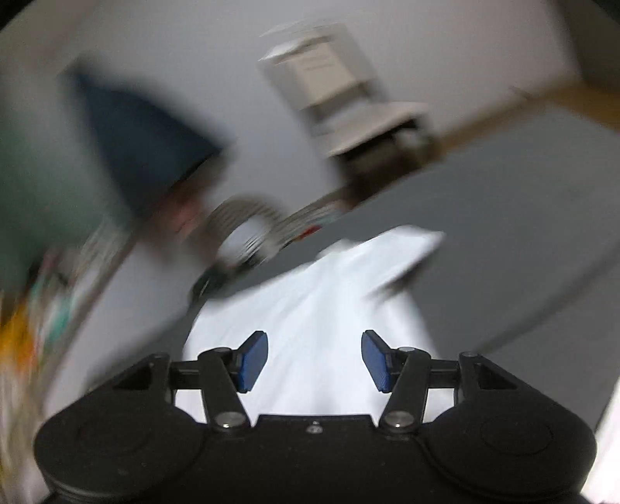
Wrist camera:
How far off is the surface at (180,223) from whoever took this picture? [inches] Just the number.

47.6

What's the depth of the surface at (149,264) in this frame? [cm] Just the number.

125.9

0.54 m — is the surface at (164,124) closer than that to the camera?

nope

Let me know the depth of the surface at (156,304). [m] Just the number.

1.178

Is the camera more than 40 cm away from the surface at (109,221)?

yep

